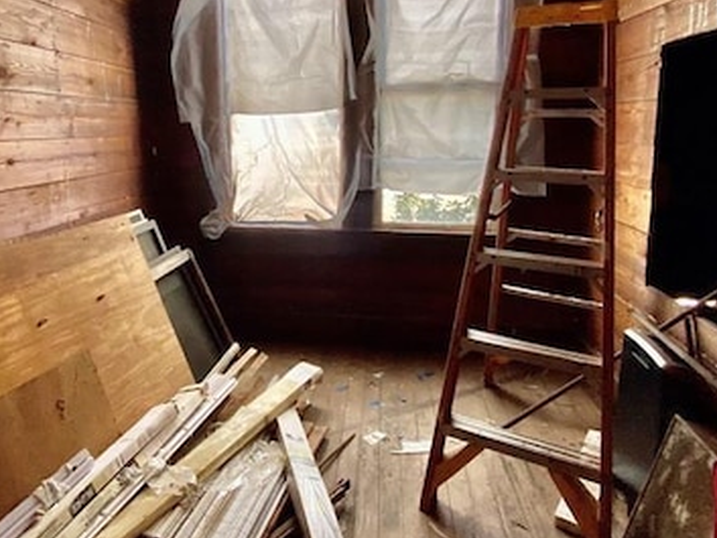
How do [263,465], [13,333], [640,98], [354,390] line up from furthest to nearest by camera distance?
[354,390]
[640,98]
[263,465]
[13,333]

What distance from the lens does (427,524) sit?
184cm

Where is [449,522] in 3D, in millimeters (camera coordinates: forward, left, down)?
(1852, -286, 800)

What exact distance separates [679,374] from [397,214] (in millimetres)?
1666

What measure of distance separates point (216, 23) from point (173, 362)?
1773mm

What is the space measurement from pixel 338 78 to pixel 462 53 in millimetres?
662

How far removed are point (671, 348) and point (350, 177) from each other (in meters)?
1.68

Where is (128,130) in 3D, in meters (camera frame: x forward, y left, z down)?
(2.71, 1.31, -0.80)

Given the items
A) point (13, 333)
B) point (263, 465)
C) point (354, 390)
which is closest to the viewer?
point (13, 333)

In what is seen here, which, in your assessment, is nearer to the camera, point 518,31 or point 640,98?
point 518,31

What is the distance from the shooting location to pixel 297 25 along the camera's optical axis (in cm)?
255

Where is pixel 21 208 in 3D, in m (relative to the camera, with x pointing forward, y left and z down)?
(1.92, 1.35, -0.25)

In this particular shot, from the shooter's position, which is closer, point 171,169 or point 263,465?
point 263,465

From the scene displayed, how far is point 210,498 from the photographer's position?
5.30 feet

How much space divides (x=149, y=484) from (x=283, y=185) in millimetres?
1671

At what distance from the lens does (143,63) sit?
2.76 m

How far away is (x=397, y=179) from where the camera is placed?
2.78 m

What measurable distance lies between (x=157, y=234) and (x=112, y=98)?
2.55ft

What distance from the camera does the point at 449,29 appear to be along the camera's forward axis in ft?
8.33

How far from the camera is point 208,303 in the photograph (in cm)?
261

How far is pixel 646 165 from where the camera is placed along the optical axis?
6.85 feet

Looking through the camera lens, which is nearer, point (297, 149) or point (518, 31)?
point (518, 31)

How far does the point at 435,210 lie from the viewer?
2958 mm
